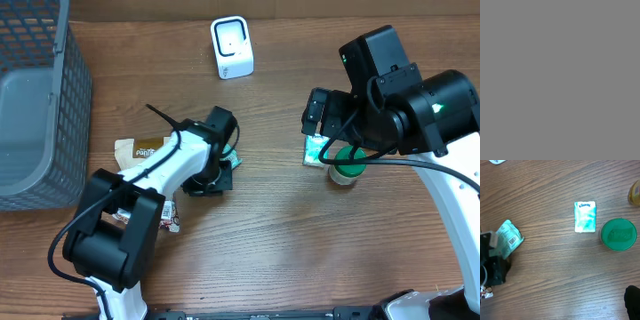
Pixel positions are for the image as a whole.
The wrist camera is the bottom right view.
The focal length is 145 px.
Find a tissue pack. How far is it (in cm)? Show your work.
Pixel: (585, 216)
Endpoints: (585, 201), (585, 232)
Span in pixels = 232 - 201 = 31 px
Actual span ≈ 7.4 cm
Distance from the camera = focal length * actual span / span in pixels = 145 * 7.4 / 31 = 34.6 cm
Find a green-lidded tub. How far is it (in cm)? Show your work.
Pixel: (618, 234)
Endpoints: (600, 234), (636, 234)
Span in pixels = 636 - 600 = 36 px
Actual span ≈ 6.8 cm
Distance from the camera = focal length * actual span / span in pixels = 145 * 6.8 / 36 = 27.4 cm
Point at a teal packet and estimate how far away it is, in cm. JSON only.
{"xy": [508, 239], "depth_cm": 40.8}
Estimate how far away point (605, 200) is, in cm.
36.3
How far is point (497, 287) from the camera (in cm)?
44.9
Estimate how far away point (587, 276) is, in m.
0.386
